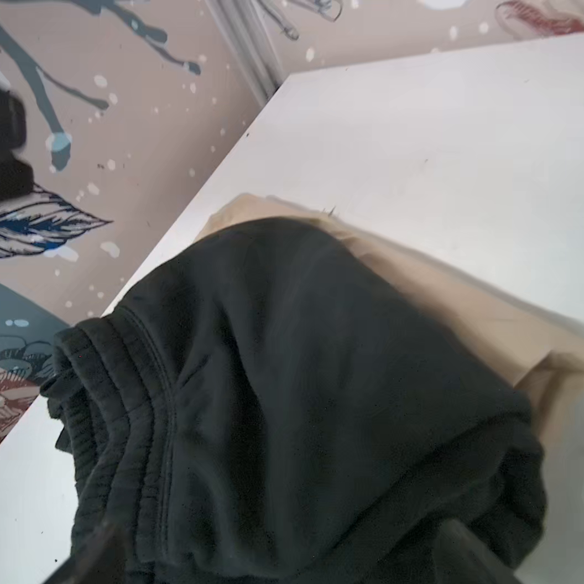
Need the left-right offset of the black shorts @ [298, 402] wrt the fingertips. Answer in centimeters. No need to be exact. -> right by 1
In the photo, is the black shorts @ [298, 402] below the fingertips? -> no
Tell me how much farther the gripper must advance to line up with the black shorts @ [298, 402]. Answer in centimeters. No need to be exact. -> 8
